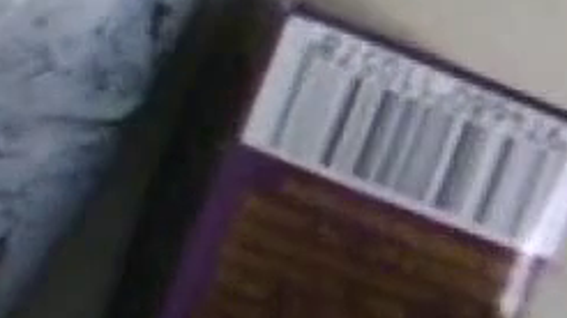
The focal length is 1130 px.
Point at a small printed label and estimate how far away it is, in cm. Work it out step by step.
Location: (390, 125)
Opposite edges: (397, 203), (449, 73)
Apparent size = √((449 - 397)² + (203 - 73)²) = 140 px
True size ≈ 1.1 cm
Distance from the camera = focal length · true size / apparent size = 1130 · 1.1 / 140 = 8.9 cm
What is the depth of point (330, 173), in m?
0.090
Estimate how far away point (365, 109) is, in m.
0.090
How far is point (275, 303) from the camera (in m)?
0.092
